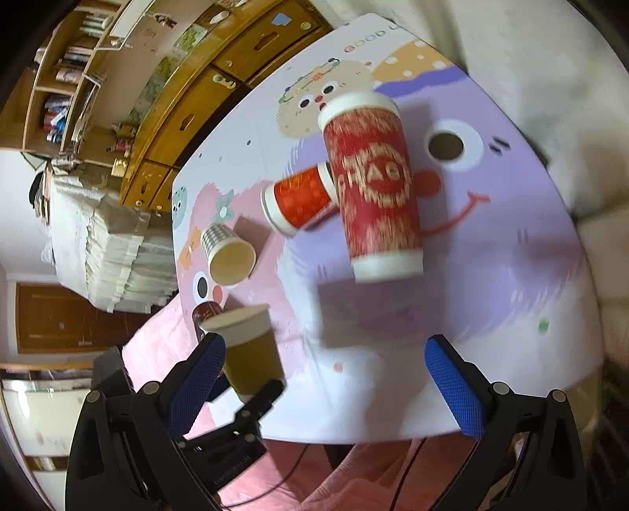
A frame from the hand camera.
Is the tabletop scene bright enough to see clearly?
Yes, bright and clear
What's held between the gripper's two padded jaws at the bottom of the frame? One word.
Nothing
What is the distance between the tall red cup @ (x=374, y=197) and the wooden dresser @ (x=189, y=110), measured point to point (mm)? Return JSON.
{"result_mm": 898}
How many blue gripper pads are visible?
There are two blue pads.
